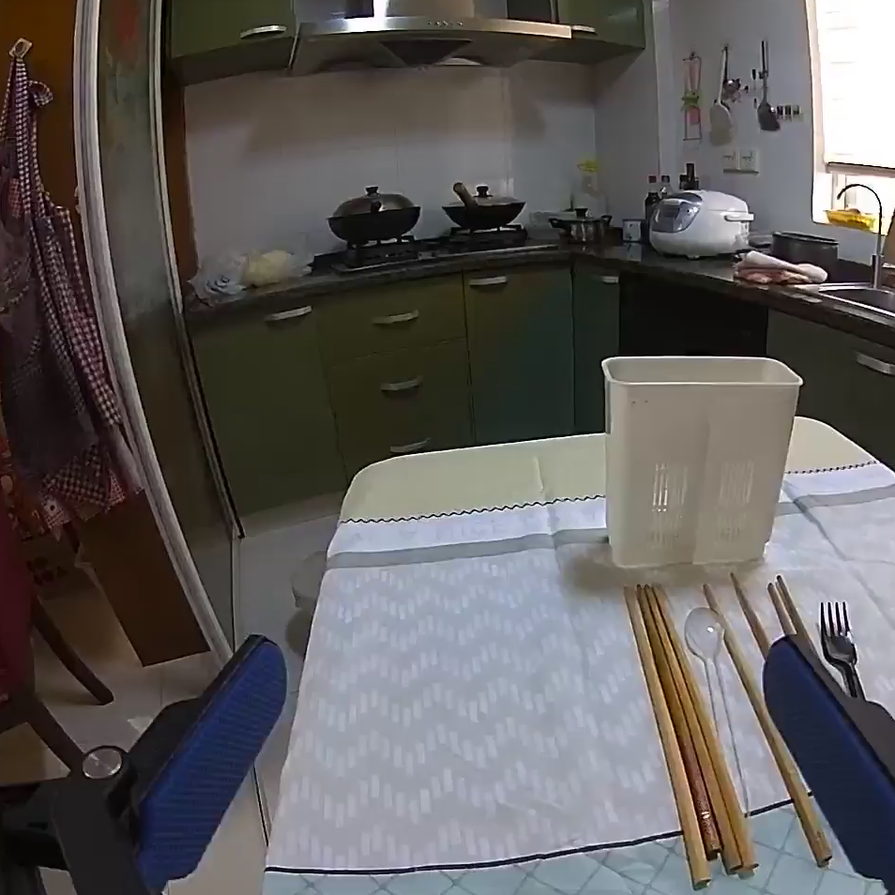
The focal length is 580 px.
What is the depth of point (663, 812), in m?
0.267
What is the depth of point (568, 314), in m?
1.974
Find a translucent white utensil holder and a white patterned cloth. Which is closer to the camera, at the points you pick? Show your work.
Translucent white utensil holder: at (697, 432), depth ≈ 39.7 cm
White patterned cloth: at (478, 893), depth ≈ 23.1 cm
Compare the depths: 23.1 < 39.7
Closer: white patterned cloth
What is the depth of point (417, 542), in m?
0.511
